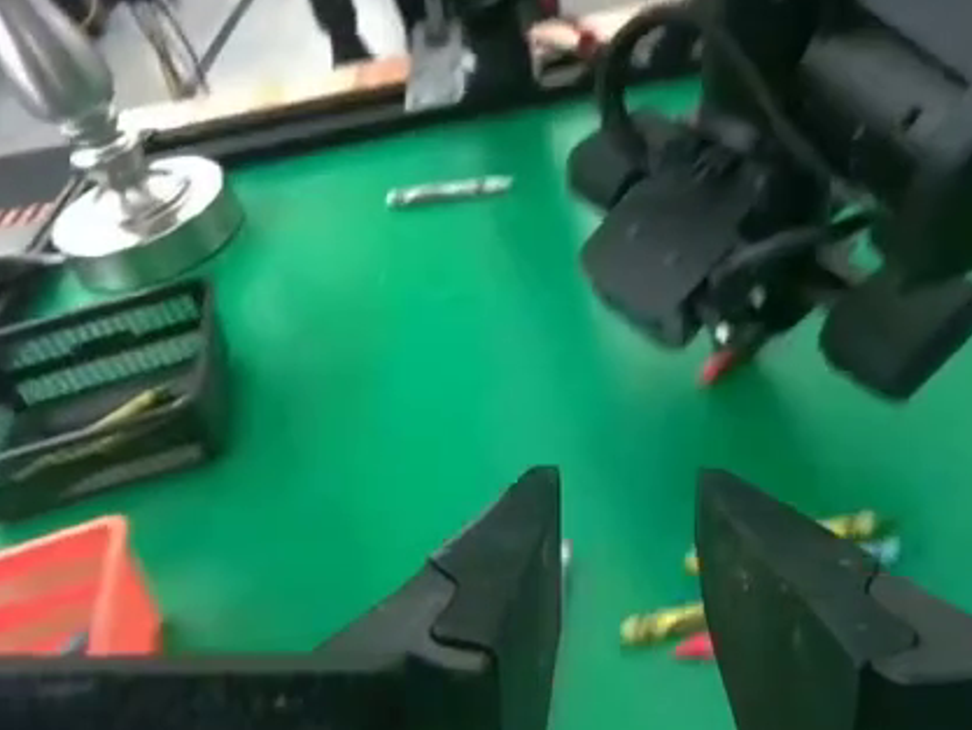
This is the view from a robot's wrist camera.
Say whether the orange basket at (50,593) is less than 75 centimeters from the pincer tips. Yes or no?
yes
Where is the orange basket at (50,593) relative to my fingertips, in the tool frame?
22.6 centimeters left, 14.1 centimeters down, 16.6 centimeters forward
